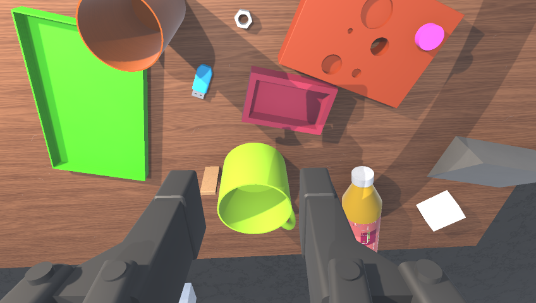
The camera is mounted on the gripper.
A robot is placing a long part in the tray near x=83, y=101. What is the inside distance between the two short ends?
19.8cm
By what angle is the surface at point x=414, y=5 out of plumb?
90 degrees
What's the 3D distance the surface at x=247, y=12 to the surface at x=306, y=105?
12.9cm
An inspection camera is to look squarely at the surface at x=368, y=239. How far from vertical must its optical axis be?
7 degrees
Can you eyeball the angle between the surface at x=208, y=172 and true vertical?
0 degrees
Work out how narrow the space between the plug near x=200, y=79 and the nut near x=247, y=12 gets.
5.5cm
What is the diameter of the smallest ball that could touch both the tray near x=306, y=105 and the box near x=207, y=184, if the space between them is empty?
9.4cm
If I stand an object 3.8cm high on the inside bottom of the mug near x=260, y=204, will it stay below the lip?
Yes
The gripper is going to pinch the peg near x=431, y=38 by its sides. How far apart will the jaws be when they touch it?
2.4cm
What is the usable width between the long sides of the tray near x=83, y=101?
11.7cm
